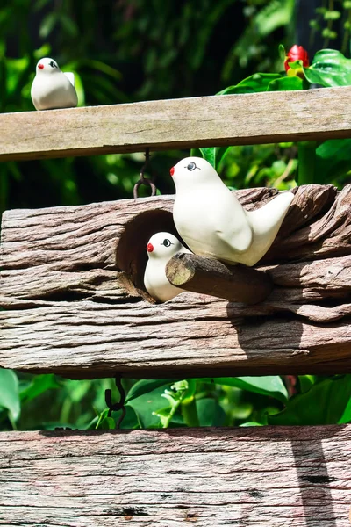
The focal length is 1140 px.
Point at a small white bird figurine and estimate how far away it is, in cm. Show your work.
Location: (222, 215)
Endpoints: (170, 173), (269, 246)
Size in the image = sqrt((269 - 170)**2 + (246 - 173)**2) = 123 px
Physical size ~ 9.0 cm
Depth = focal length * physical size / size in the image = 1140 * 9.0 / 123 = 83.4 cm
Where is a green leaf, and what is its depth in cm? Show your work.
Location: (258, 386)
Endpoints: (214, 379), (287, 391)
Size in the image = sqrt((287 - 214)**2 + (391 - 379)**2) = 74 px
Physical size ~ 7.4 cm
Depth = focal length * physical size / size in the image = 1140 * 7.4 / 74 = 114.0 cm
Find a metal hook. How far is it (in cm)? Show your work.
Location: (116, 404)
Endpoints: (116, 377), (117, 428)
Size in the image = sqrt((117 - 116)**2 + (428 - 377)**2) = 51 px
Physical size ~ 4.2 cm
Depth = focal length * physical size / size in the image = 1140 * 4.2 / 51 = 93.9 cm
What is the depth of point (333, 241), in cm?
84.9
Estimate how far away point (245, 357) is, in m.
0.856
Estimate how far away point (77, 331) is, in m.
0.905
